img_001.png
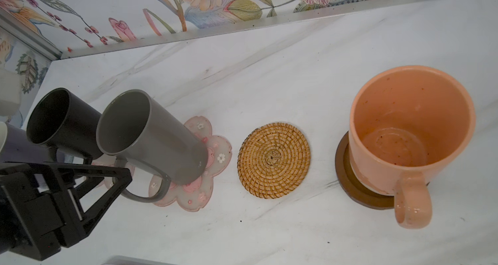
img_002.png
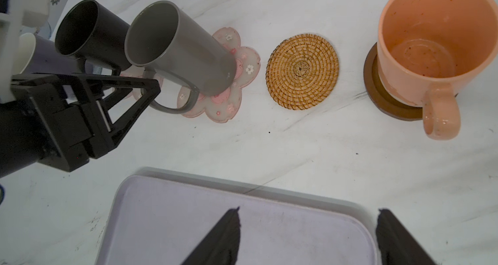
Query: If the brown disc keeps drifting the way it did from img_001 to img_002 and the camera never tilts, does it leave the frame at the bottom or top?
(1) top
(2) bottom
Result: 1
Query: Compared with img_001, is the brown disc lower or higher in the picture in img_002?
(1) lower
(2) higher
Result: 2
